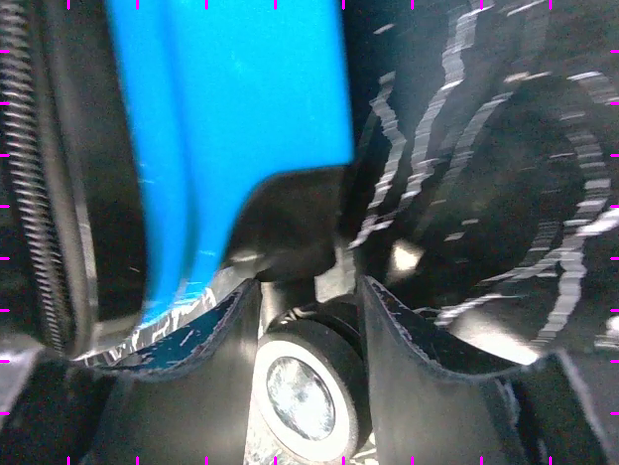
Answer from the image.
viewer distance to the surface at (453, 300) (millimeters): 148
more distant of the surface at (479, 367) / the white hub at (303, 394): white hub at (303, 394)
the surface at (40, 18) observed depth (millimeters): 79
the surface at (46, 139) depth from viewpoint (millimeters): 85
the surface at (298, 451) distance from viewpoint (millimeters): 149
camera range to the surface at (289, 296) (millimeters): 158
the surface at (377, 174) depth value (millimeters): 163
